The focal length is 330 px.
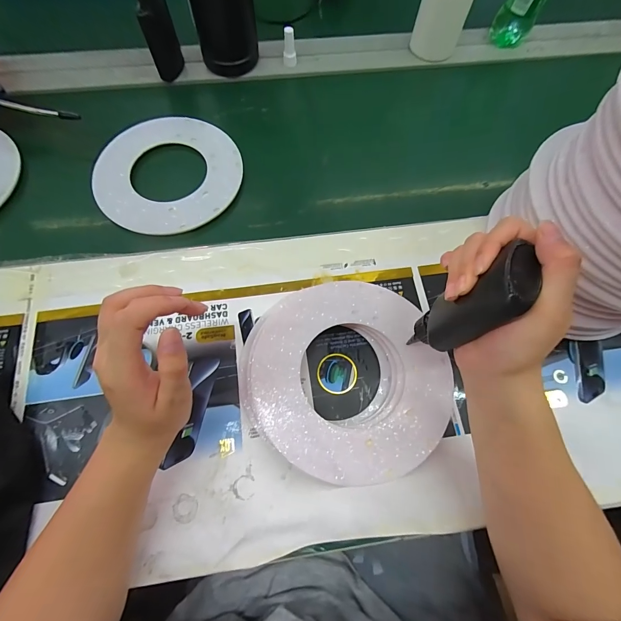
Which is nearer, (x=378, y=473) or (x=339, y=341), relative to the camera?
(x=378, y=473)

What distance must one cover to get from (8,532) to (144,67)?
2.058 ft

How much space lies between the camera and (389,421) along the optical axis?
12.36 inches

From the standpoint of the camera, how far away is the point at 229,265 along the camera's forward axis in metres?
0.40

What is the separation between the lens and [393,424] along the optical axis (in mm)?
312

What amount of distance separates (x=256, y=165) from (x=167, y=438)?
362 mm

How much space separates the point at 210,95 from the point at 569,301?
0.56 meters

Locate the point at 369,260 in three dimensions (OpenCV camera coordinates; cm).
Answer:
(7.4, -6.2, 41.0)

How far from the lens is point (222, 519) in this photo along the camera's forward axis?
1.018 ft

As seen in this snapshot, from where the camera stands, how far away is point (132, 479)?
263mm

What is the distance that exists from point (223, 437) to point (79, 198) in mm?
457

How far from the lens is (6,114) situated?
42.8cm

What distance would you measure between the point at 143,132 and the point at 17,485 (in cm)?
43.2

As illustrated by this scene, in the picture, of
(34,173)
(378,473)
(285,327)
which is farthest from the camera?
(34,173)

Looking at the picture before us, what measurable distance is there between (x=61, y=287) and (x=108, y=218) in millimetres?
101

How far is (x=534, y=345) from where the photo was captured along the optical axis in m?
0.20

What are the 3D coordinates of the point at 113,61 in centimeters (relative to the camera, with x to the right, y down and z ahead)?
(-31.4, -39.8, 52.3)

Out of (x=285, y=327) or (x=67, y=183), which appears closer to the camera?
(x=285, y=327)

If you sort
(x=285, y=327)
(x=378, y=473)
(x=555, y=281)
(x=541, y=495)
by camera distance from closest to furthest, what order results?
(x=555, y=281), (x=541, y=495), (x=378, y=473), (x=285, y=327)

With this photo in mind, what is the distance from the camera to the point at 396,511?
0.33 metres

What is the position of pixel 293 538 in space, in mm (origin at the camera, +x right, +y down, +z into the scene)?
(-16, 219, 317)

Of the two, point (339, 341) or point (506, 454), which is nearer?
point (506, 454)

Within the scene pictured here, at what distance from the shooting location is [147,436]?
0.25 meters
